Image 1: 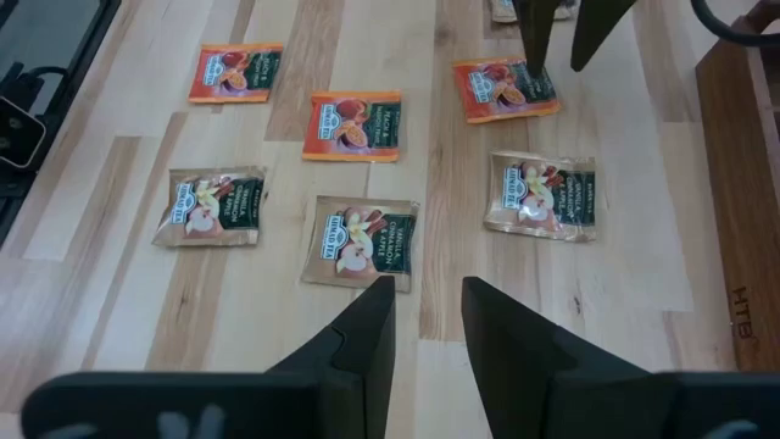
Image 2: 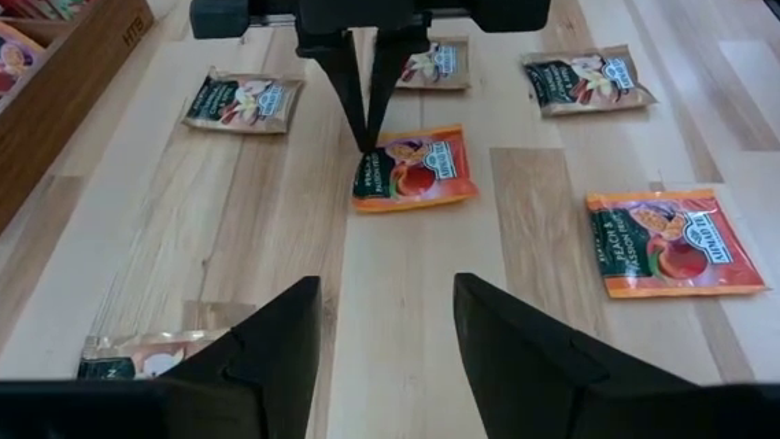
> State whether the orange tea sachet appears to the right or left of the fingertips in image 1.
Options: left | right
left
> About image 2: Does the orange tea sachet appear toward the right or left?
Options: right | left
right
